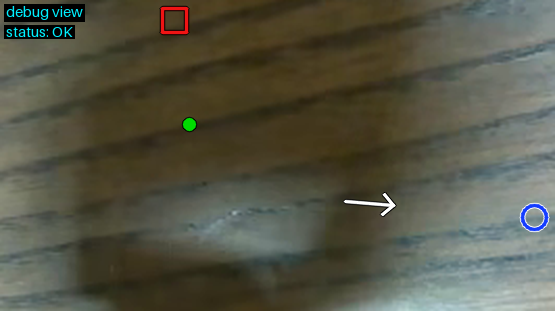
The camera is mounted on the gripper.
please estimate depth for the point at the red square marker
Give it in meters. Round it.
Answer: 0.09
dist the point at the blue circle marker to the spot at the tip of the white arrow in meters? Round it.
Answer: 0.02
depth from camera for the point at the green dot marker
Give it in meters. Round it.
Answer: 0.10
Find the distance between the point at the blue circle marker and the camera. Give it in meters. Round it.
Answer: 0.10
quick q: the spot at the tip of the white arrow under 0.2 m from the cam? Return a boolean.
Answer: True
